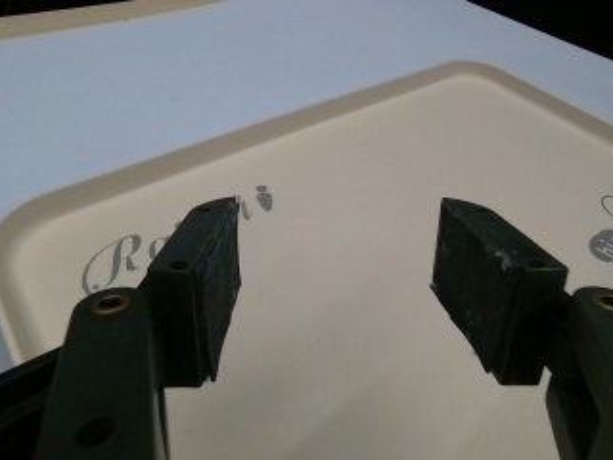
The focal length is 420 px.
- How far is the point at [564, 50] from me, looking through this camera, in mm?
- I'd say 435 mm.
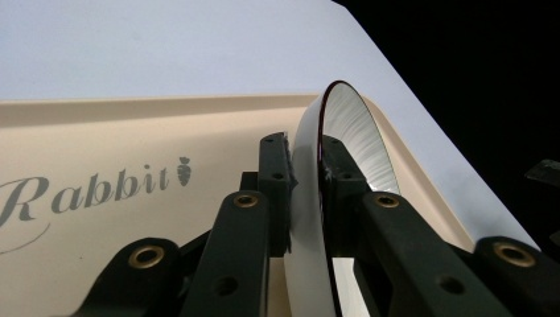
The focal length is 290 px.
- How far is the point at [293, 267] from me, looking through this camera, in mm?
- I'd say 90 mm.
